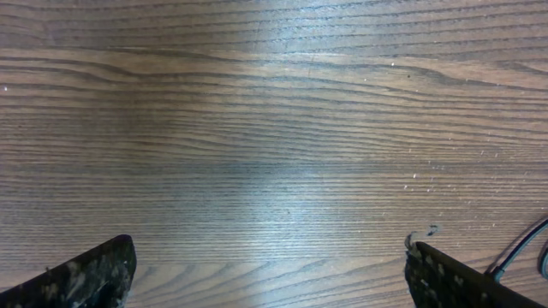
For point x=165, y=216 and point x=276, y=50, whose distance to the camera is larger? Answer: Point x=165, y=216.
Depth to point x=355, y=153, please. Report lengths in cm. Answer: 19.9 cm.
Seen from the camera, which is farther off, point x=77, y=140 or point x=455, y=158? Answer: Point x=455, y=158.
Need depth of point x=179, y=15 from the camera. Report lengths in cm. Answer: 15.5 cm.
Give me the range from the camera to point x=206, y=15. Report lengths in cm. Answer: 15.7 cm.
